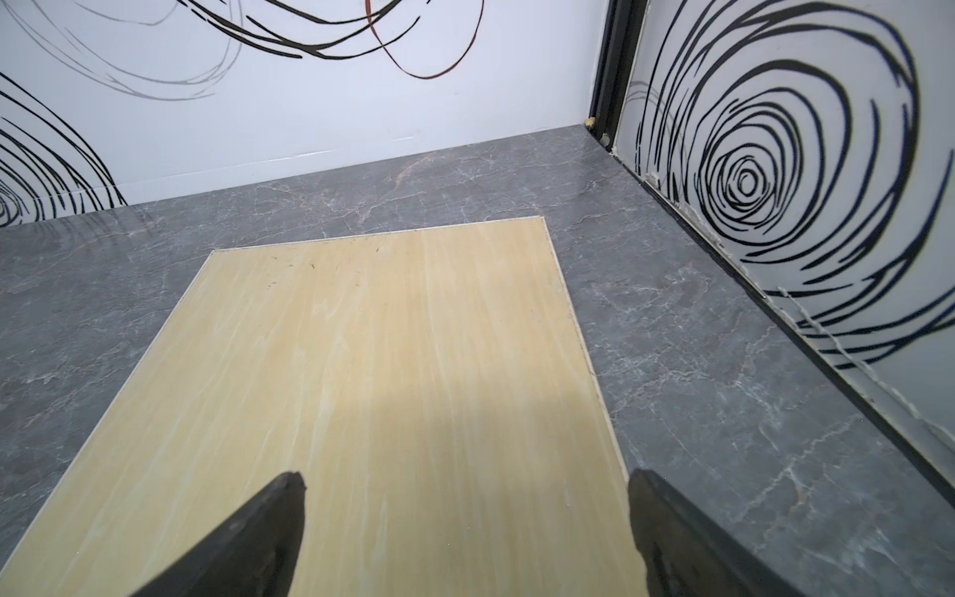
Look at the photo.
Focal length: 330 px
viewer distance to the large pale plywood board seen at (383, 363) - 21.3 cm
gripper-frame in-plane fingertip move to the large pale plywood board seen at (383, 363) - left by 5.6 cm / down by 4.3 cm
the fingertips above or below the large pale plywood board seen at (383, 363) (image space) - below
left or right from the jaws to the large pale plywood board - left
